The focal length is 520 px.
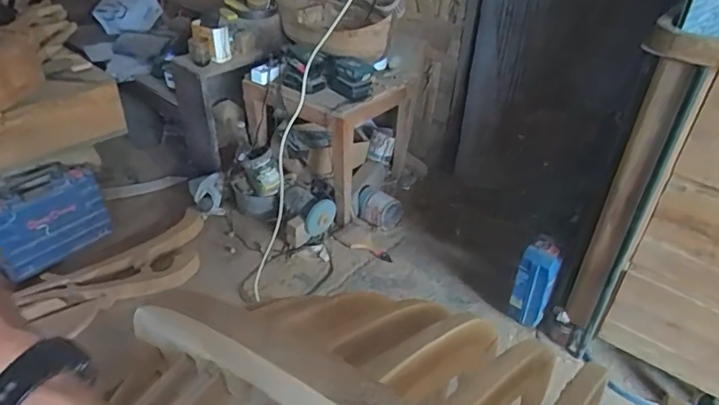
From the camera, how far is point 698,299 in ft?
3.558

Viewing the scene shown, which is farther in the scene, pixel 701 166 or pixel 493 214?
pixel 493 214

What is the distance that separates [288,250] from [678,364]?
3.535 ft

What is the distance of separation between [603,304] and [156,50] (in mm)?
1770

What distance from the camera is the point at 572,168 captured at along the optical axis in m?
1.560

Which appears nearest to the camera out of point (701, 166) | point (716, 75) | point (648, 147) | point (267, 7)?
point (716, 75)

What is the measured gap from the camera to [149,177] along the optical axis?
198.4 cm

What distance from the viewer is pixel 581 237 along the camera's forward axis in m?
1.511

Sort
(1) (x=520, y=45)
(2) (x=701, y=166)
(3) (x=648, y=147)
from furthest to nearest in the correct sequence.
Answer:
(1) (x=520, y=45)
(3) (x=648, y=147)
(2) (x=701, y=166)

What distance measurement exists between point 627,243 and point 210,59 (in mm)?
1302

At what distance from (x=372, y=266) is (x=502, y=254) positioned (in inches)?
16.74

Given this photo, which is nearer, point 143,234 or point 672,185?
point 672,185

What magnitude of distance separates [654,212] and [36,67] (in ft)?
5.206

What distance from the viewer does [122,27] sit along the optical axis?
86.69 inches

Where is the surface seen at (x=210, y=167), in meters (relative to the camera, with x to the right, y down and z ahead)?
(-0.545, -0.128, 1.887)

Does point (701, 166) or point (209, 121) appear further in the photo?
point (209, 121)

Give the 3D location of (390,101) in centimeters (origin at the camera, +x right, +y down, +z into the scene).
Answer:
(9.7, -31.9, 163.2)

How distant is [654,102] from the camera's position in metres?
0.994

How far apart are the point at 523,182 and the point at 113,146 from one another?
1530 mm

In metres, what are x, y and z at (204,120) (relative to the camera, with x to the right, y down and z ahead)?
(-0.519, -0.275, 1.728)

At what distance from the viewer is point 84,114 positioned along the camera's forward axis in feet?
4.752

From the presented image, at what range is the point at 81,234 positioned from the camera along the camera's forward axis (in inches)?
60.67

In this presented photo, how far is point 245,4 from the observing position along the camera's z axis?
1.745 m
